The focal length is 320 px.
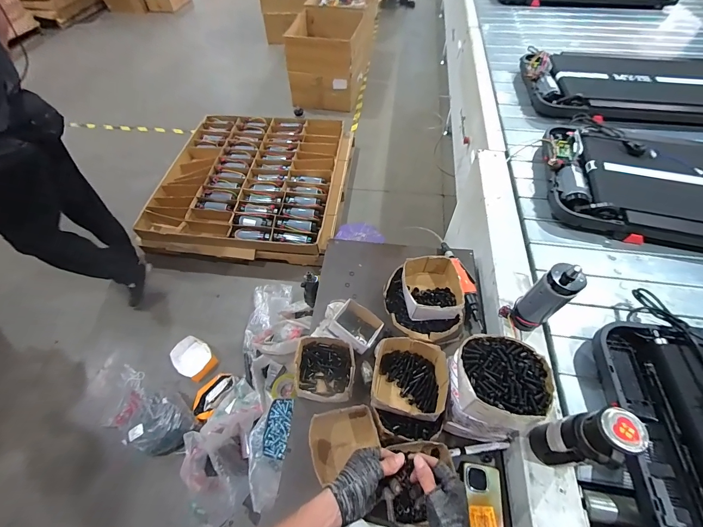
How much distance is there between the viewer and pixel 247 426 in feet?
4.067

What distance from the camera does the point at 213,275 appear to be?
1.690 metres

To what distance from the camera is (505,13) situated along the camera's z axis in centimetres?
198.1

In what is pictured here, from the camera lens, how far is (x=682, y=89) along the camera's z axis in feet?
4.608

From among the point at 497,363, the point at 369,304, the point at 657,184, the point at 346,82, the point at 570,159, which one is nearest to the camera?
the point at 497,363

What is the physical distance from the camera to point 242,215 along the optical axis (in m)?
1.736

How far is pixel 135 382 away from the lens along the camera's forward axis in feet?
3.958

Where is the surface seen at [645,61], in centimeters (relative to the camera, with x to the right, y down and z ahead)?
(134.2, -92.7, 149.6)

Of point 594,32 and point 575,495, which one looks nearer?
point 575,495

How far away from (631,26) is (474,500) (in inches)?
102.30

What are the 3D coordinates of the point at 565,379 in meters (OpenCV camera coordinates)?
(0.507, 0.276, 0.777)

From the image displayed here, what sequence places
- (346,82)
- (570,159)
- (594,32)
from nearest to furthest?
(570,159), (594,32), (346,82)

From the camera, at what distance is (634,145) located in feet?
3.575

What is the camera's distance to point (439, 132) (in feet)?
8.249

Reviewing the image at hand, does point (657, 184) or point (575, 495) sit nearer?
point (575, 495)

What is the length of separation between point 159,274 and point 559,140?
1.848m

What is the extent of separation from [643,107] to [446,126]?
1.175 meters

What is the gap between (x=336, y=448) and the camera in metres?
0.728

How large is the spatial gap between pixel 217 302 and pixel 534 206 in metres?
1.452

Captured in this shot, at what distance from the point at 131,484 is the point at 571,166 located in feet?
6.586

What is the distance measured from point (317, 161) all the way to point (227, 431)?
1.510 meters

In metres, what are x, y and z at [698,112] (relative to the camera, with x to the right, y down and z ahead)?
(1.502, -0.654, 1.424)
